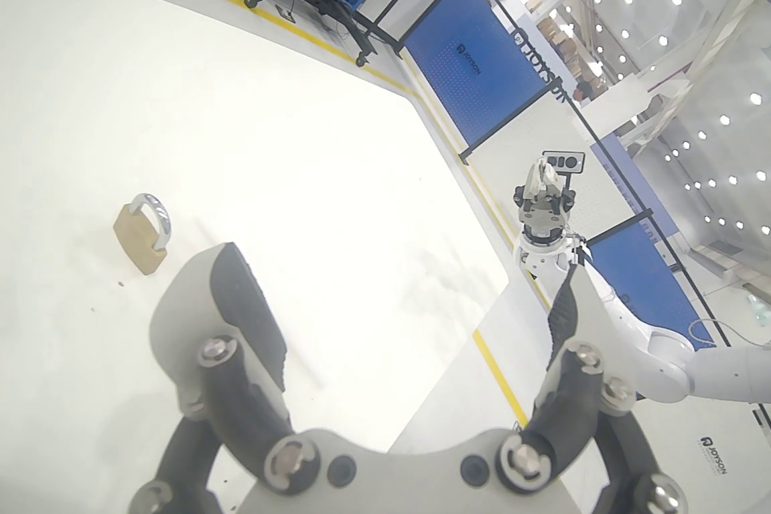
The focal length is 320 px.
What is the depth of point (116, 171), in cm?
25.0
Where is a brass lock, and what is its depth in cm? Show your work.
Position in the image: (144, 243)
Edge pixels: (127, 205), (164, 256)
Size in pixels = √((164 - 127)² + (256 - 205)²) = 63 px
Actual size ≈ 4.2 cm
Distance from the camera = focal length · actual size / size in pixels = 320 · 4.2 / 63 = 21.3 cm
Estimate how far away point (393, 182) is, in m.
0.619
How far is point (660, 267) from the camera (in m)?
2.763
